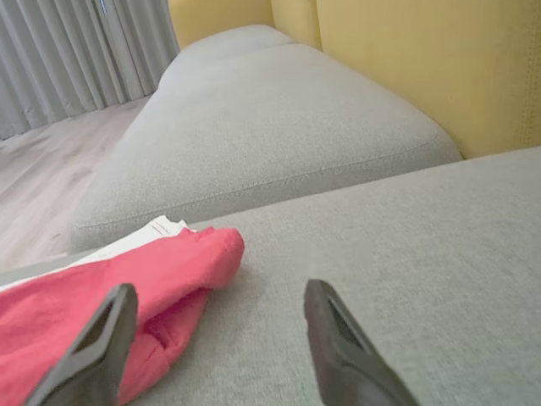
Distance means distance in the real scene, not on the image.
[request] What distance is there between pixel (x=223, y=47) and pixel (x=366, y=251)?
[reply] 171.0 centimetres
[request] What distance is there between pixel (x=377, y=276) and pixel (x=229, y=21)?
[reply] 256.2 centimetres
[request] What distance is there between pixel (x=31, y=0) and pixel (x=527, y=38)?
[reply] 361.5 centimetres
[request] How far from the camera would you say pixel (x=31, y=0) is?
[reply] 313.1 centimetres
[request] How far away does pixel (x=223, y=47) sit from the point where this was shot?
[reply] 184.4 centimetres
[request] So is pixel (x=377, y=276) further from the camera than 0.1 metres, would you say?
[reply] yes
